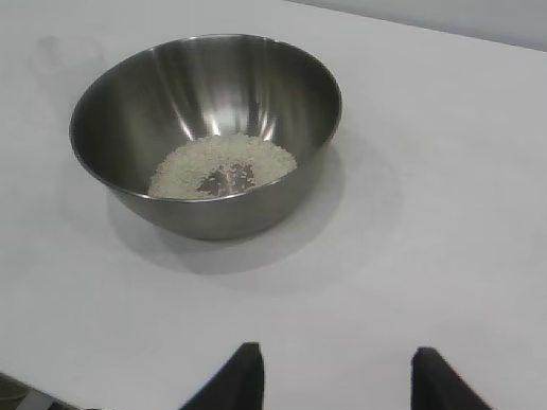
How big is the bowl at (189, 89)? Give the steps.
True size: about 15.1 cm
Edges: (89, 87), (320, 170)
Size in the image = sqrt((320 - 89)^2 + (170 - 87)^2) = 245 px
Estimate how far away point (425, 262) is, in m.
0.327
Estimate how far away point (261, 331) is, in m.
0.294
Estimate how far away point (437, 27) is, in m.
0.533
